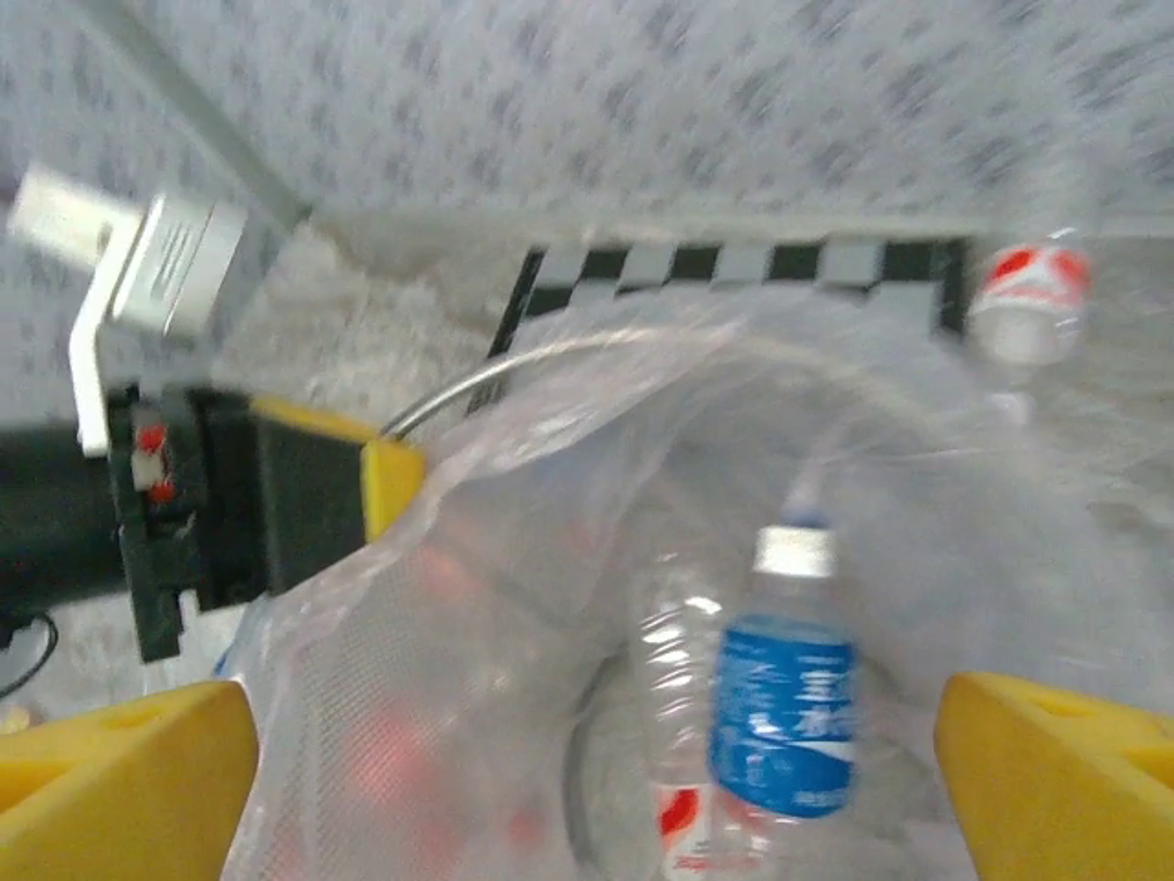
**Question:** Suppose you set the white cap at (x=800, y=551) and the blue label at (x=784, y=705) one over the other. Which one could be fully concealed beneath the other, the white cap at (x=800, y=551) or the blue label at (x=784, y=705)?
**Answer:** the white cap

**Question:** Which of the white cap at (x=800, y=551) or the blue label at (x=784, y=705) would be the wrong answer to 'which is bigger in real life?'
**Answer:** the white cap

